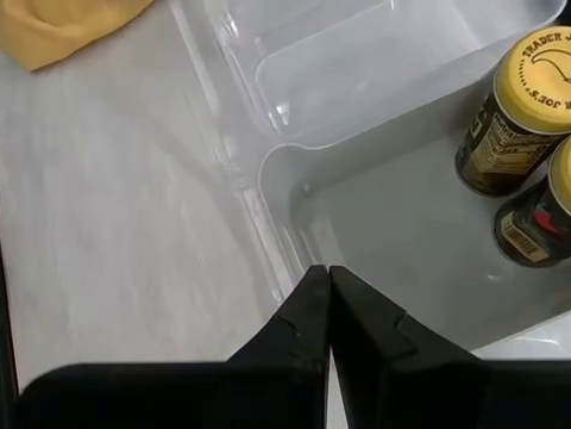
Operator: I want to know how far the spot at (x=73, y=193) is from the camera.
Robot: About 34.4 cm.
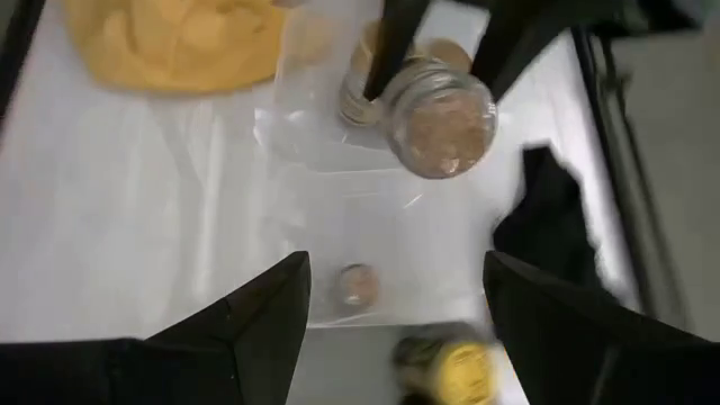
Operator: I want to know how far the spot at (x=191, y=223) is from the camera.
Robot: About 35.5 cm.
